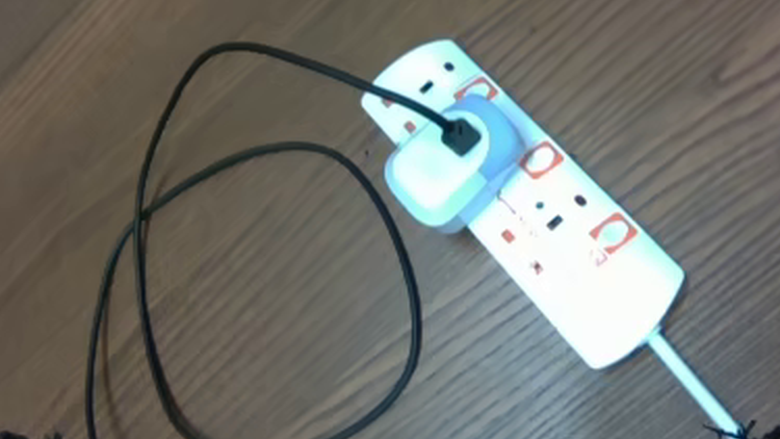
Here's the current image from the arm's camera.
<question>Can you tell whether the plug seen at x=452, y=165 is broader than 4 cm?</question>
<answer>Yes</answer>
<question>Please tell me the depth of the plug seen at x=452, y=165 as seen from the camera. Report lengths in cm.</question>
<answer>33.8 cm</answer>
